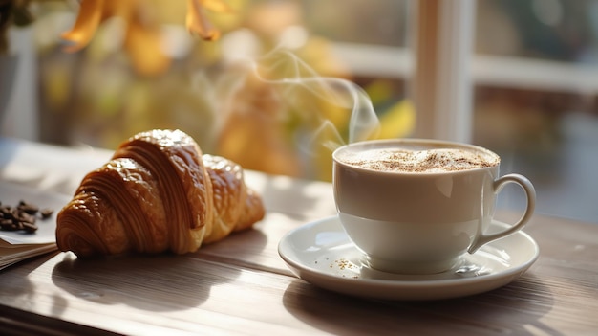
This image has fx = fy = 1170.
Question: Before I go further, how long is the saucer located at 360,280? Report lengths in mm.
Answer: 146 mm.

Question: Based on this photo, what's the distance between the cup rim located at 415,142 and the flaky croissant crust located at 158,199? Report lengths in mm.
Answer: 167 mm.

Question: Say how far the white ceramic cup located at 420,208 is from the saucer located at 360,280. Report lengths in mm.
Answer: 55 mm.

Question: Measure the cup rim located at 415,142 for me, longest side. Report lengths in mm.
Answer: 105 mm.

